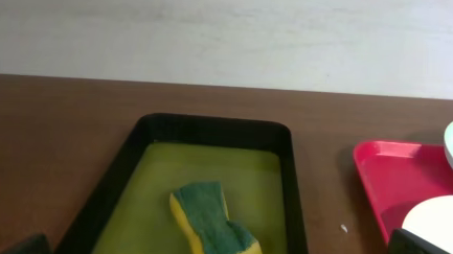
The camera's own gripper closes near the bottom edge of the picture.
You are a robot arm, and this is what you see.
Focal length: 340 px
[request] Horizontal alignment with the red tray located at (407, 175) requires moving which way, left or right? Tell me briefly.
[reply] The answer is right.
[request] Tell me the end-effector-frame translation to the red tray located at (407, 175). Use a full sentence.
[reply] The gripper should go 22.5 cm right, 15.7 cm down and 27.4 cm forward.
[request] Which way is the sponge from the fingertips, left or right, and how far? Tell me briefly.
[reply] Just about 0.4 cm right.
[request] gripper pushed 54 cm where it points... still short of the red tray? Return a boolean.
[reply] false
